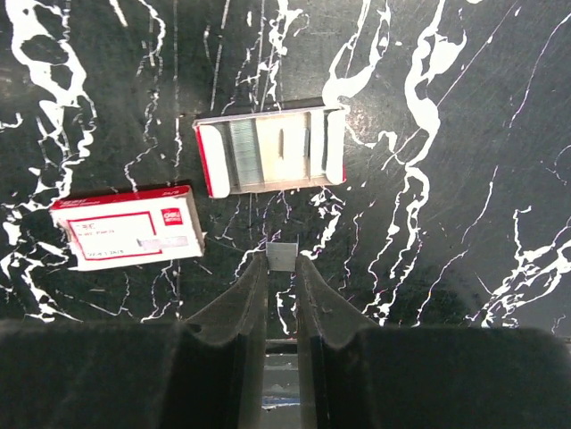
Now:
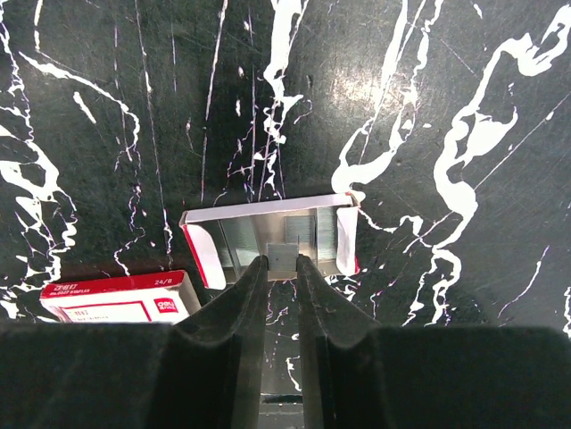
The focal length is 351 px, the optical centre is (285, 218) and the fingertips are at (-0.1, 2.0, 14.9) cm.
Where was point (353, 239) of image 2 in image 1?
[341, 149]
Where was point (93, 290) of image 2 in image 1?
[102, 201]
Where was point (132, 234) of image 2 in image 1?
[145, 145]
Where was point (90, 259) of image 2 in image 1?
[101, 173]
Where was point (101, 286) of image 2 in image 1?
[110, 199]
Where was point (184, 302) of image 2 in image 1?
[189, 212]
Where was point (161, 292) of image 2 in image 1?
[168, 201]
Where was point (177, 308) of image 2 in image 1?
[183, 220]
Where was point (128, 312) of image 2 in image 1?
[134, 224]
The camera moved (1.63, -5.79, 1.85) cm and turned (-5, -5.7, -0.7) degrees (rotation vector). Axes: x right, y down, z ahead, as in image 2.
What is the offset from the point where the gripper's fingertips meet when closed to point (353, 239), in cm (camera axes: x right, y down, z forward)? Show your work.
In image 1: (341, 149)
Lens distortion: small
With the camera's turn undone = (341, 149) rotated by (5, 5.7, 0.7) degrees = (380, 116)
Parallax in y = 116 − 239 = -123 px
Pixels from centre = 116 − 218 = -102 px
Depth = (focal length × move down − pixels from centre × move ahead) ÷ parallax = (351 × (-5.79) − (-102) × 1.85) ÷ (-123) = (-2032.29 − (-188.7)) ÷ (-123) = -1843.59 ÷ (-123) = 15.0 cm
Right of the camera = (x − centre x) × depth ÷ focal length = (353 − 285) × 15.0 ÷ 351 = 2.9 cm
Down from the camera = (y − centre y) × depth ÷ focal length = (239 − 218) × 15.0 ÷ 351 = 0.9 cm
From the fingertips = (right, down, depth) − fingertips = (2.9, 0.9, 15.0) − (-0.1, 2.0, 14.9) = (3.0, -1.1, 0.1) cm
Between the fingers? maybe
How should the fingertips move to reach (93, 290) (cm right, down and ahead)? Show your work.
In image 1: (102, 201)
Lens distortion: small
With the camera's turn undone = (102, 201) rotated by (5, 5.7, 0.7) degrees = (143, 170)
Parallax in y = 170 − 290 = -120 px
Pixels from centre = 170 − 218 = -48 px
Depth = (focal length × move down − pixels from centre × move ahead) ÷ parallax = (351 × (-5.79) − (-48) × 1.85) ÷ (-120) = (-2032.29 − (-88.8)) ÷ (-120) = -1943.49 ÷ (-120) = 16.2 cm
Right of the camera ≈ -9.0 cm
Down from the camera ≈ 3.4 cm
From the fingertips = (right, down, depth) − fingertips = (-9.0, 3.4, 16.2) − (-0.1, 2.0, 14.9) = (-8.9, 1.4, 1.3) cm
Between the fingers? no
